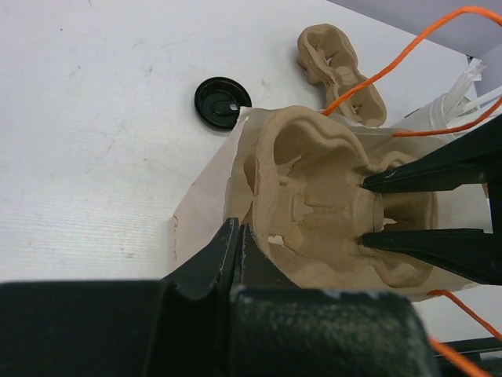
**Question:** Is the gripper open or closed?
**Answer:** The gripper looks partly open, with its black fingers apart around a tan piece.

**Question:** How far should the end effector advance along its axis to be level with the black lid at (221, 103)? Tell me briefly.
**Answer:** 338 millimetres in the pointing direction.

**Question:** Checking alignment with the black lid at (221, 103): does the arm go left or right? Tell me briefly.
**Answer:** Left, judging by the image.

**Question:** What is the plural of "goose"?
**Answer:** The plural of "goose" is "geese".

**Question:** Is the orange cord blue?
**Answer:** No, the cord is orange.

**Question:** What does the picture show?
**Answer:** Black gripper fingers are at a tan molded piece in an open pale container on a white table, with a round black lid-like object, another tan piece and orange cords nearby.

